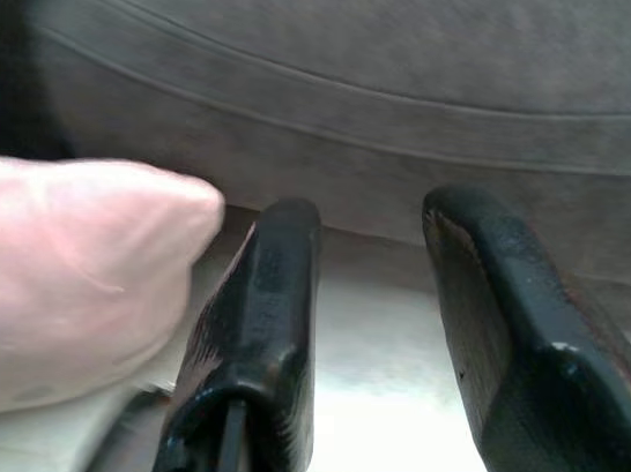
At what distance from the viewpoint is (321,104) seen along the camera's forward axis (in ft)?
1.01

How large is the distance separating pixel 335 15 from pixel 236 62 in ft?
0.23

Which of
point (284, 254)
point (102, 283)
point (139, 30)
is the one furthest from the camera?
point (102, 283)

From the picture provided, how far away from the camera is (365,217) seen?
1.292 ft

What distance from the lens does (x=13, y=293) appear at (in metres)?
0.32

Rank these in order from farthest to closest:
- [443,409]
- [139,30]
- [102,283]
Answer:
[443,409]
[102,283]
[139,30]

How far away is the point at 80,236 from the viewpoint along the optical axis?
1.068 ft

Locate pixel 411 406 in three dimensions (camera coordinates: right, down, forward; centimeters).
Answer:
(11.6, 20.6, 57.4)

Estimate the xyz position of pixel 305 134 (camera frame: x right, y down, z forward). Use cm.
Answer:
(-0.7, -7.2, 32.6)

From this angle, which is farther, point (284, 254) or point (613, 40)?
point (613, 40)

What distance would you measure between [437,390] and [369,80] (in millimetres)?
429

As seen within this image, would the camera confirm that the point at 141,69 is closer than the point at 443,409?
Yes

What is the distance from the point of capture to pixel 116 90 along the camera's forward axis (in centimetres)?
31.3

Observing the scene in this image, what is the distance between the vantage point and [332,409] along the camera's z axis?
0.56 meters

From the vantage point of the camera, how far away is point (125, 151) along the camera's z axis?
0.36 m

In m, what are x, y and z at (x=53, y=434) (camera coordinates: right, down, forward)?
(-0.286, 0.217, 0.501)

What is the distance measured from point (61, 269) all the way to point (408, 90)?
271 millimetres

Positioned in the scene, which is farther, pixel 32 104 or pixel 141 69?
pixel 32 104

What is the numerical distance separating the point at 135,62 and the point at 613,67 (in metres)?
0.31

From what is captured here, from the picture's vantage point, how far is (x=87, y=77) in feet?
1.01

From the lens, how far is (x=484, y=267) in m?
0.07

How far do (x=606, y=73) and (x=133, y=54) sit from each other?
30.3cm

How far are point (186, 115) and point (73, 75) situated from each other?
0.265 feet
